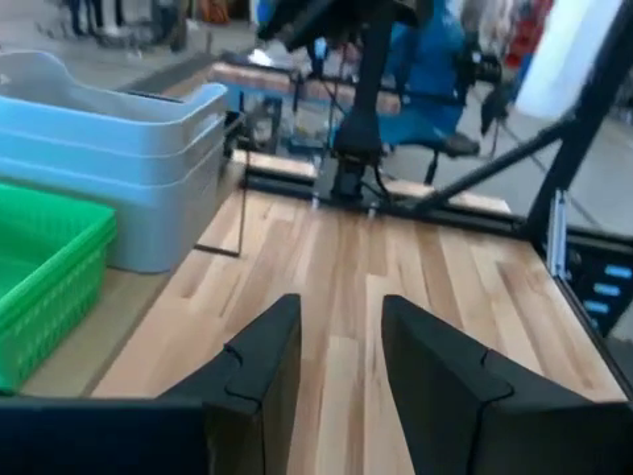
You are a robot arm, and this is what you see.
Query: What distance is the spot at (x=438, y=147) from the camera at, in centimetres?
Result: Estimated at 223.7cm.
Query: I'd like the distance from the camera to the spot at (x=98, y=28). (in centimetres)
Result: Maybe 394.6cm.
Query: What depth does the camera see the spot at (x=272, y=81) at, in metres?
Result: The camera is 1.776m from the spot at (x=272, y=81).
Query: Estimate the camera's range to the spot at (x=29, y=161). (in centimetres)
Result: Close to 28.8cm.
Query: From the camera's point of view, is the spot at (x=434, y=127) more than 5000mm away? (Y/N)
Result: N.
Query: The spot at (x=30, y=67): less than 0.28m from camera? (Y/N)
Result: N.
